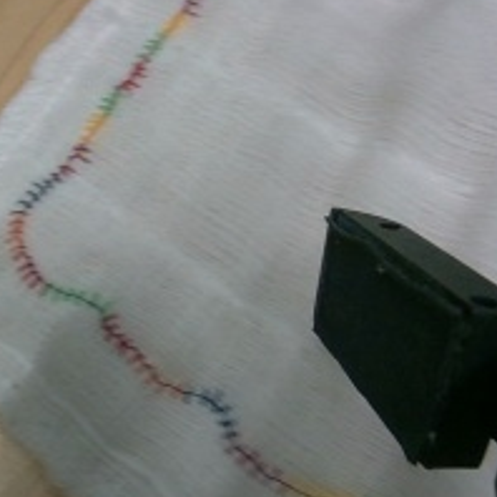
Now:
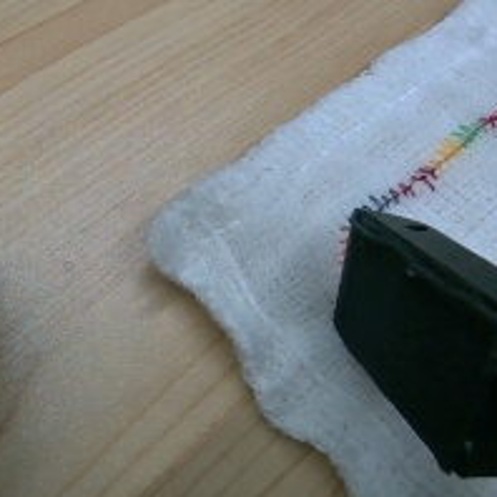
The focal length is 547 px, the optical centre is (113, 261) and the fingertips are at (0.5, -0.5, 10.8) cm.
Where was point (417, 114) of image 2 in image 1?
[72, 99]
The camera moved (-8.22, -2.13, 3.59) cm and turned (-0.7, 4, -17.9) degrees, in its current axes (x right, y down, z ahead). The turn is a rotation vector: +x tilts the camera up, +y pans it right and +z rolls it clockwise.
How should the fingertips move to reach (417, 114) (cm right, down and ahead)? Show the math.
In image 1: (72, 99)
Lens distortion: small
Corrected for the turn = (72, 99) rotated by (0.7, -4, 17.9) degrees = (87, 80)
Disparity in x = 87 − 417 = -330 px
Pixels from centre = 87 − 113 = -26 px
Depth = (focal length × move right − pixels from centre × move ahead) / disparity = (547 × (-8.22) − (-26) × 3.59) / (-330) = (-4496.34 − (-93.34)) / (-330) = -4403 / (-330) = 13.3 cm
Right of the camera = (x − centre x) × depth / focal length = (417 − 113) × 13.3 / 547 = 7.4 cm
Down from the camera = (y − centre y) × depth / focal length = (114 − 261) × 13.3 / 547 = -3.6 cm
From the fingertips = (right, down, depth) − fingertips = (7.4, -3.6, 13.3) − (0.5, -0.5, 10.8) = (6.9, -3.1, 2.5) cm
If I closed now, would that point be between the fingertips? no
